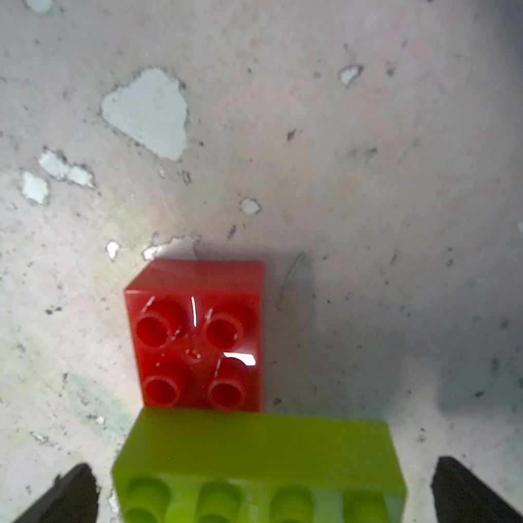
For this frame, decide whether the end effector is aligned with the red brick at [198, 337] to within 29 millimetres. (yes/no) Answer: No.
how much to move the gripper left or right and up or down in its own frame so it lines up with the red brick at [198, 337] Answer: Left by 14 millimetres, then up by 38 millimetres.
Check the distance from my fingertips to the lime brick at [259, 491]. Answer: About 18 millimetres.
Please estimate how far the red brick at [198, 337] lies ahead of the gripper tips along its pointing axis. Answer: About 6 millimetres.
